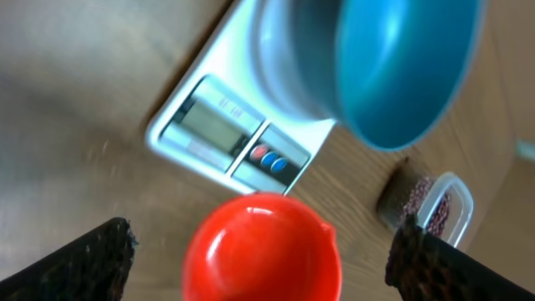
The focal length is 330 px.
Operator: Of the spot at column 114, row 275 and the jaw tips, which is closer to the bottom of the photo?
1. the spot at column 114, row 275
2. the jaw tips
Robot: 1
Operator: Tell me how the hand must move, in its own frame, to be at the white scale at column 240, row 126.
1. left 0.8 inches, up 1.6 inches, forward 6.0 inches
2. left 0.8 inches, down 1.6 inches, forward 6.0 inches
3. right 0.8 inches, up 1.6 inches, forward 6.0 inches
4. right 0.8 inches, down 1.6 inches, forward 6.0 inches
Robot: 2
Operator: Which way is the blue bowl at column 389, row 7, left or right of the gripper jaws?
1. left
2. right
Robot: 2
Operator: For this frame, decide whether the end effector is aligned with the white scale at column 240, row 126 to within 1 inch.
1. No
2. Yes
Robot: 1
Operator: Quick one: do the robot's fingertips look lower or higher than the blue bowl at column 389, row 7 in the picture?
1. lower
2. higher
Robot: 1
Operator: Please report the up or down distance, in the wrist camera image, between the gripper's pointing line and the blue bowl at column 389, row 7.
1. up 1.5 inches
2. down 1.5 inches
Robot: 1
